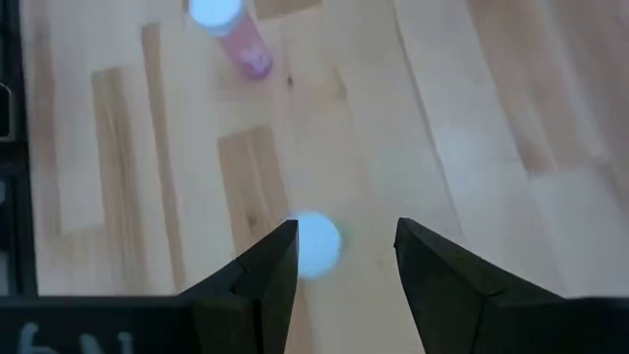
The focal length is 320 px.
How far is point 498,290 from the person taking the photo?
0.060m

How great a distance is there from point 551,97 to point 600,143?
3.5 centimetres

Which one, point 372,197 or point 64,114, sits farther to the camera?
point 64,114

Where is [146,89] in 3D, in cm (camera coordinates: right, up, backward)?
(-12.3, 6.3, -22.4)

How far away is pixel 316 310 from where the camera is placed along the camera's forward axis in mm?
180

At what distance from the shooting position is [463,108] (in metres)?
0.188

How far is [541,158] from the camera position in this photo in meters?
0.176

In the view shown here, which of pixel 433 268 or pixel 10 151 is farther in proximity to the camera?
pixel 10 151

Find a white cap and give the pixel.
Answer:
[316, 244]

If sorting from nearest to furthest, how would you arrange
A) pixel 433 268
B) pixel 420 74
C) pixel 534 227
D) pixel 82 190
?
pixel 433 268, pixel 534 227, pixel 420 74, pixel 82 190

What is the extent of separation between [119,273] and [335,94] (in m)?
0.180

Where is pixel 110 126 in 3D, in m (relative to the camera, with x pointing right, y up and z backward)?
(-0.148, 0.037, -0.223)

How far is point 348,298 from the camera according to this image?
0.179 meters

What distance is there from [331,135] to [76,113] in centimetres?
19.0

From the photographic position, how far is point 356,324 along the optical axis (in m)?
0.176

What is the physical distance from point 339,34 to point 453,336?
191mm

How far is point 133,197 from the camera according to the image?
0.210m

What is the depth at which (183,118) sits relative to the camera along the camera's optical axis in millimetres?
215
